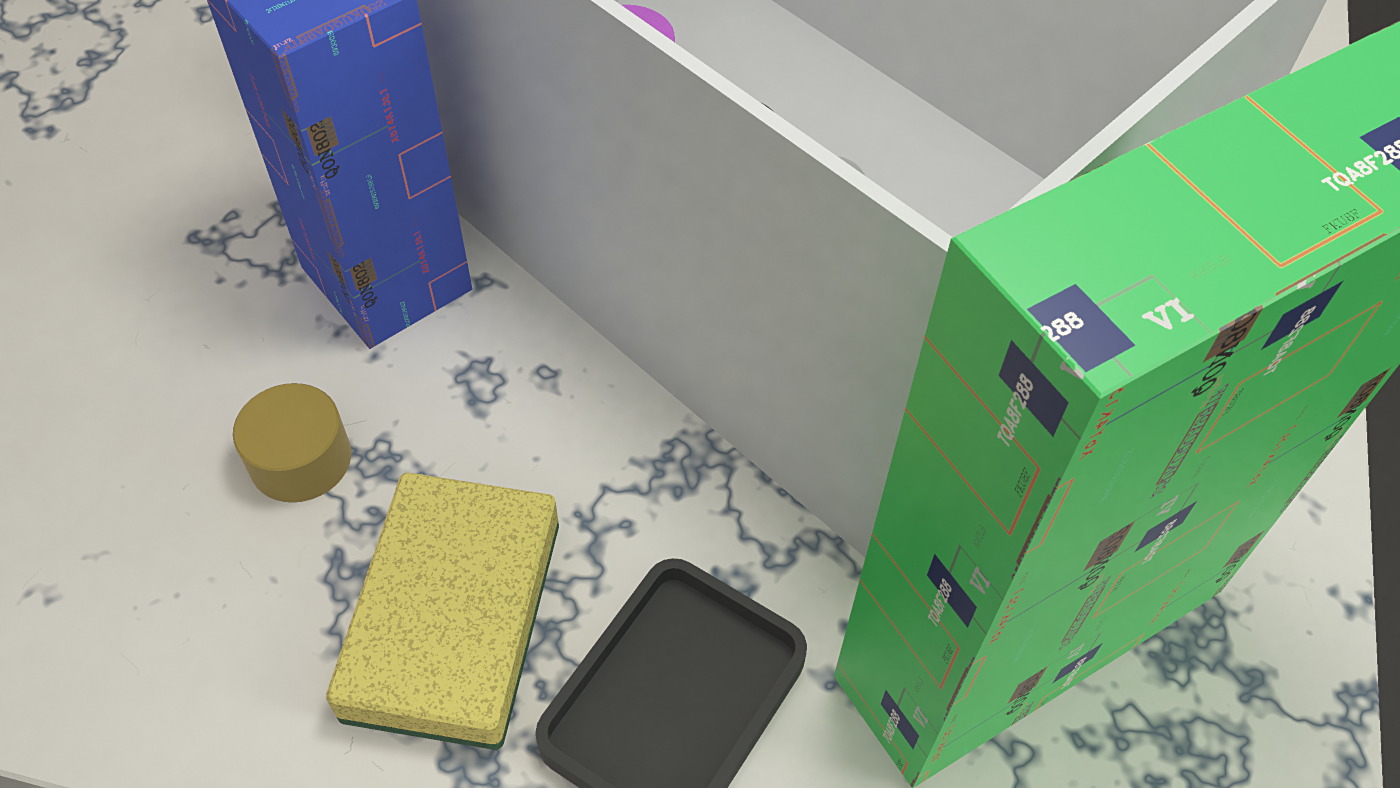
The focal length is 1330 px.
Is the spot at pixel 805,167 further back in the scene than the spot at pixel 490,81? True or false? false
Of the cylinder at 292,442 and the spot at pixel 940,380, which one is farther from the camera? The cylinder at 292,442 lies farther out.
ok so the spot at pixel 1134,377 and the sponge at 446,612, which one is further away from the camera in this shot The sponge at 446,612 is further away.
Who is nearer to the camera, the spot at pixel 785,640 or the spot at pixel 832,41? Going with the spot at pixel 785,640.
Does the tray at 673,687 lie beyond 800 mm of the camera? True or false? false
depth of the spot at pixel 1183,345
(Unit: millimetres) Its depth is about 326 mm.
